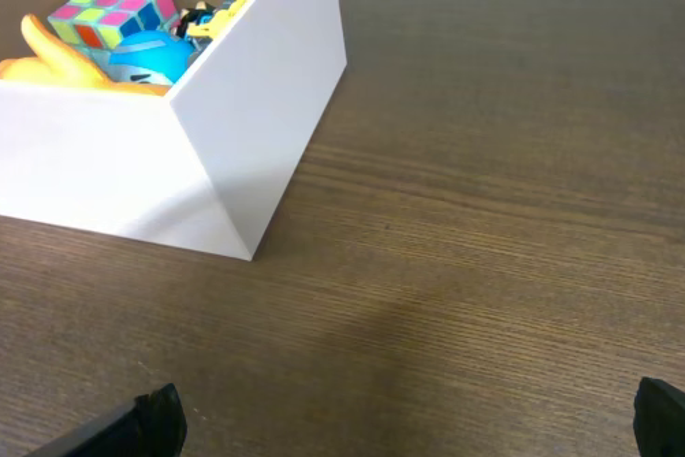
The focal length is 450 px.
(1) Does the TCP fall short of the box seen at (149, 168) after 0.07m along its heading?
Solution: yes
(2) how far to the blue ball seen at (149, 55) from the fingertips
Measure in meters.
Solution: 0.272
(3) By how much, and which way, is the box seen at (149, 168) off to the side of the gripper, in meters? Use signs: + is right.
Solution: -0.111
(4) how much to nudge the hand left or right for the yellow toy seen at (62, 67)
Measure in meters. Positive means right.
Solution: -0.180
(5) how far up or down should you move the gripper, in its own frame, to line up on the box seen at (149, 168), in meters? Positive means up.
Solution: 0.020
